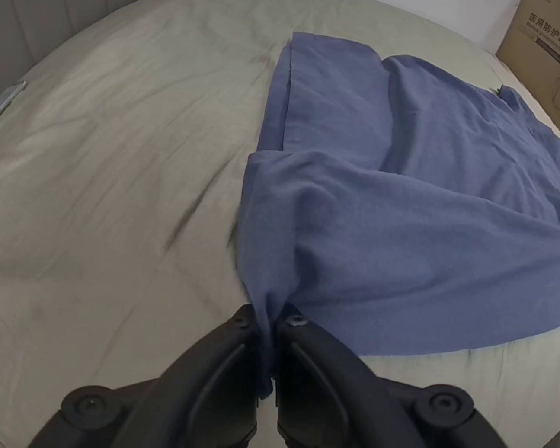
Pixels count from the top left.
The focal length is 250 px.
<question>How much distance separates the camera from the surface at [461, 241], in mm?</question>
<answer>152 millimeters</answer>
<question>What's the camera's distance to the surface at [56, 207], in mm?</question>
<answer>135 millimeters</answer>
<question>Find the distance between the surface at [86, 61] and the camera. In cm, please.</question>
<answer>24.1 centimeters</answer>
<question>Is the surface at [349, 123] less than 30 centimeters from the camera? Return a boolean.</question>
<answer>true</answer>
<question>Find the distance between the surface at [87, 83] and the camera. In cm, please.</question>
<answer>21.0 centimeters</answer>
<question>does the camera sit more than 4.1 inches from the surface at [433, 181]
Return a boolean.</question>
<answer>true</answer>
